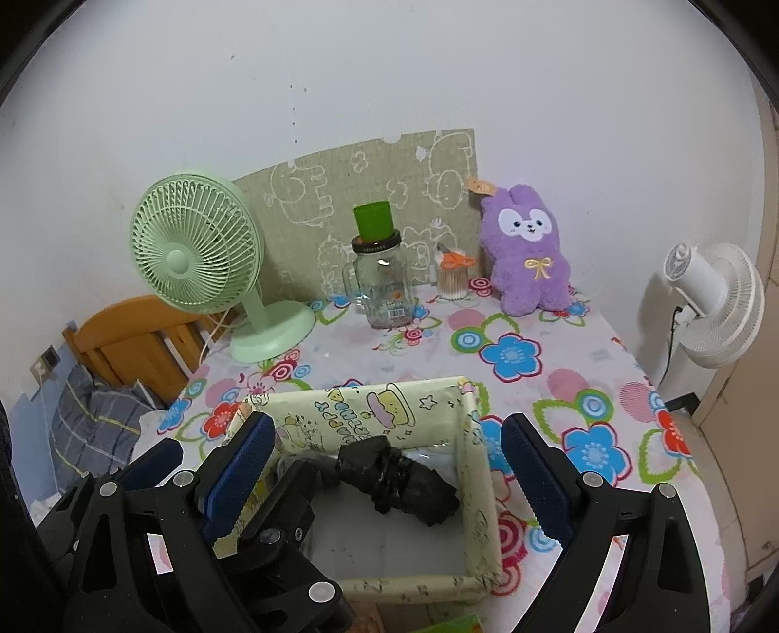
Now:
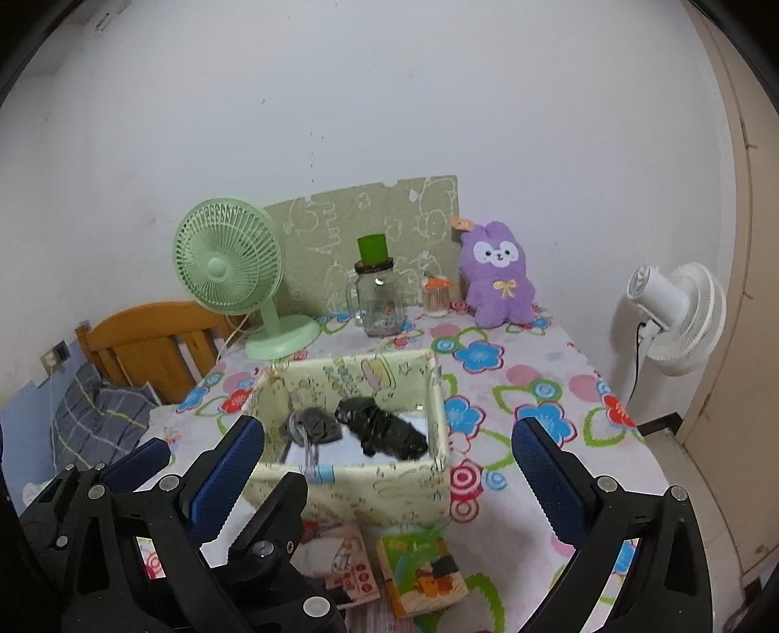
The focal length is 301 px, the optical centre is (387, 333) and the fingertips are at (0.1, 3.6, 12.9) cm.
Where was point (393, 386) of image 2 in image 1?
[412, 422]
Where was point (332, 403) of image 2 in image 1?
[331, 443]
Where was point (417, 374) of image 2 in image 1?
[444, 407]
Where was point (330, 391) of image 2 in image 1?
[327, 428]
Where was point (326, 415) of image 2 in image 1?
[324, 465]
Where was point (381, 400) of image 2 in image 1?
[396, 438]
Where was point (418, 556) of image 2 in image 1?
out of view
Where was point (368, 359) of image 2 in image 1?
[376, 392]
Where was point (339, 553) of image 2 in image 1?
out of view
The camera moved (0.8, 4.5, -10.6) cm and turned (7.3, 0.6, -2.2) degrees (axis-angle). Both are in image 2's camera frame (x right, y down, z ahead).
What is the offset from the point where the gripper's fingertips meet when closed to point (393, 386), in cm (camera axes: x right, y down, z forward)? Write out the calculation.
In image 1: (412, 422)
Lens distortion: small
Without the rotation = (412, 422) rotated by (-7.3, -0.6, 2.2) degrees = (406, 466)
Shift in y = 466 − 386 = 80 px
Pixels from centre = 466 − 333 = 133 px
Depth = (focal length × move down − pixels from centre × move ahead) / shift = (301 × 4.5 − 133 × (-10.6)) / 80 = (1354.5 − (-1409.8)) / 80 = 2764.3 / 80 = 34.6 cm
Right of the camera = (x − centre x) × depth / focal length = (393 − 387) × 34.6 / 301 = 0.7 cm
Down from the camera = (y − centre y) × depth / focal length = (386 − 333) × 34.6 / 301 = 6.1 cm
Offset = (right, down, depth) − fingertips = (0.7, 6.1, 34.6) − (0.1, 3.6, 12.9) = (0.6, 2.5, 21.7) cm
Between the fingers? no
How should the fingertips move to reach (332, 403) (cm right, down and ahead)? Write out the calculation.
In image 1: (331, 443)
Lens distortion: small
Without the rotation = (331, 443) rotated by (-7.3, -0.6, 2.2) degrees = (319, 487)
Shift in y = 487 − 403 = 84 px
Pixels from centre = 487 − 333 = 154 px
Depth = (focal length × move down − pixels from centre × move ahead) / shift = (301 × 4.5 − 154 × (-10.6)) / 84 = (1354.5 − (-1632.4)) / 84 = 2986.9 / 84 = 35.6 cm
Right of the camera ≈ -6.7 cm
Down from the camera ≈ 8.6 cm
Offset = (right, down, depth) − fingertips = (-6.7, 8.6, 35.6) − (0.1, 3.6, 12.9) = (-6.8, 5.0, 22.7) cm
Between the fingers? no
